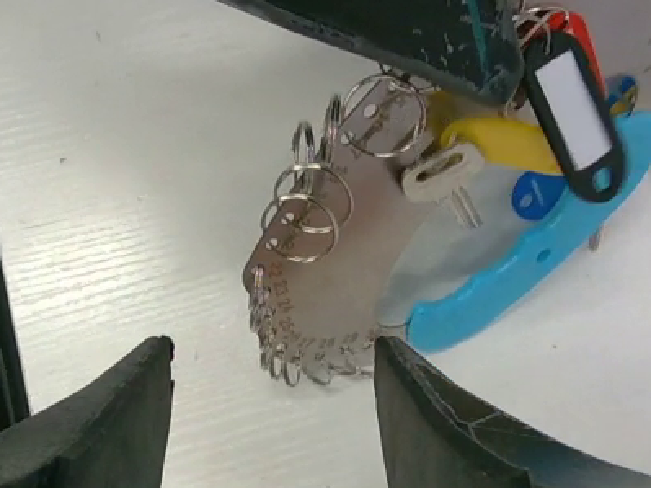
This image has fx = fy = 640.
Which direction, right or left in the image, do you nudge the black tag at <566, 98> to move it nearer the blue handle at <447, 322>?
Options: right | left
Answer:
left
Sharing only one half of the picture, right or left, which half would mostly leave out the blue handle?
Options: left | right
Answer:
left
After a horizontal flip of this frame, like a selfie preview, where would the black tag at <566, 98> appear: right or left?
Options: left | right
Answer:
left
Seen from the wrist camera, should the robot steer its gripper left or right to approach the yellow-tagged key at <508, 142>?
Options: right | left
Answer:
right
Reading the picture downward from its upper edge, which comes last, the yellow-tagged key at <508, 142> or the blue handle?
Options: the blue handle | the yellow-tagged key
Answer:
the blue handle
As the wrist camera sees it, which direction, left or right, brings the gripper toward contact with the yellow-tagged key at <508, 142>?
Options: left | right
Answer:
right
